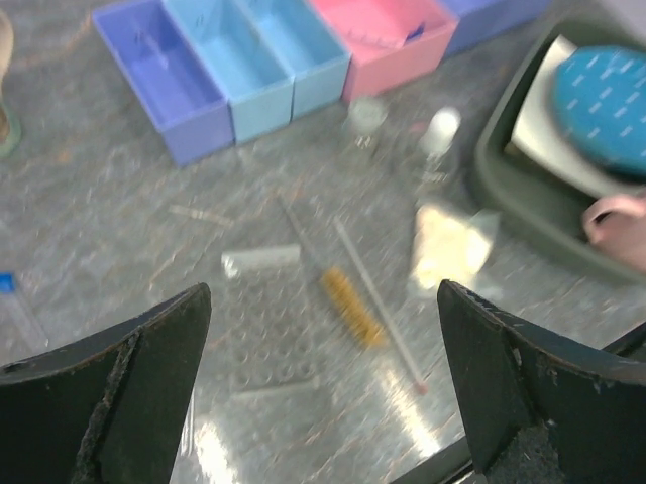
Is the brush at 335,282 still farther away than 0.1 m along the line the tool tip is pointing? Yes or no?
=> yes
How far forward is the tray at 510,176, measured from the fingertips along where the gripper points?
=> approximately 0.290 m
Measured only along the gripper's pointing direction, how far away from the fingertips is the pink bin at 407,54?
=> approximately 0.393 m
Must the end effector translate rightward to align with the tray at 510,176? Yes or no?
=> yes
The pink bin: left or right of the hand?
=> right
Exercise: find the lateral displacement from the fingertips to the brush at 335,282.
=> 0.009 m to the right
